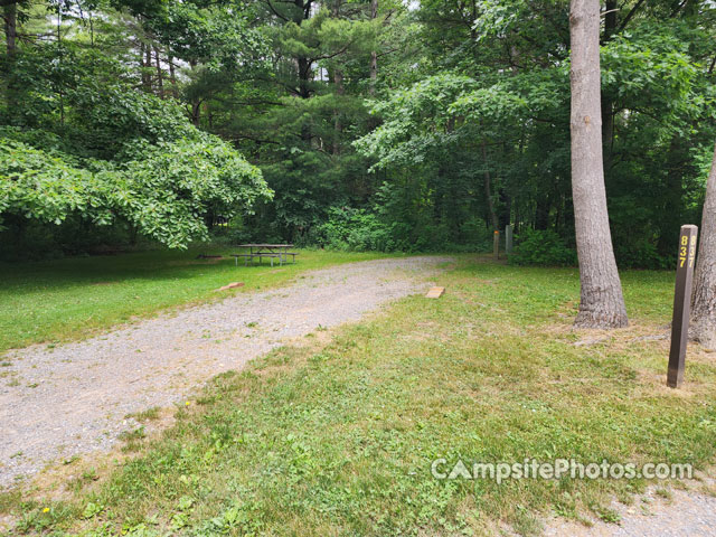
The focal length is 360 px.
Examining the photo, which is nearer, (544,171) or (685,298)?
(685,298)

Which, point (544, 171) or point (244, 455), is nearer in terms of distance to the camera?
point (244, 455)

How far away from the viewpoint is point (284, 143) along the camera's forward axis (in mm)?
18047

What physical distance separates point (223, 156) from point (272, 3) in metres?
10.0

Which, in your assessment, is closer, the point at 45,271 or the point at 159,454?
the point at 159,454

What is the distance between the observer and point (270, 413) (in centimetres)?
308

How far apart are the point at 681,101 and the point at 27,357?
1161 cm

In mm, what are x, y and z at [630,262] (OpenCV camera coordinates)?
(7759, -175, 10391)

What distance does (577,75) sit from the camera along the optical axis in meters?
5.26

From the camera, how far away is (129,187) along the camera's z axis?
9305 mm

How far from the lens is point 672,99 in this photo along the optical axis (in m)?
7.22

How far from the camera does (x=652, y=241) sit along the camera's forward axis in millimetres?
10625

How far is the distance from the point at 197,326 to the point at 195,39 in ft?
33.3

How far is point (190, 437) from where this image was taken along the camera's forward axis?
2752 millimetres

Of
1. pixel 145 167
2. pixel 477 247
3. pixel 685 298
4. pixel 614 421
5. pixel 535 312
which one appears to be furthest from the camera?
pixel 477 247

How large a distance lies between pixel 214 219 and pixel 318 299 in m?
19.1

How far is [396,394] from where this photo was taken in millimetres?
3316

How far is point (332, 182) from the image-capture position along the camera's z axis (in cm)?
1908

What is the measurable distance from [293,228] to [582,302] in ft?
51.9

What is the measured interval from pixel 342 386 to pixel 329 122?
695 inches

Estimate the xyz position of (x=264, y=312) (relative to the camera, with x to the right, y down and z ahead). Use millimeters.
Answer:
(-1659, 785, 6480)

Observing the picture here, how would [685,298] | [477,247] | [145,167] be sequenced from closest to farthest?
[685,298]
[145,167]
[477,247]

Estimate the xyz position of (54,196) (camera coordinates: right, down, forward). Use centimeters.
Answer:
(-633, -150, 760)
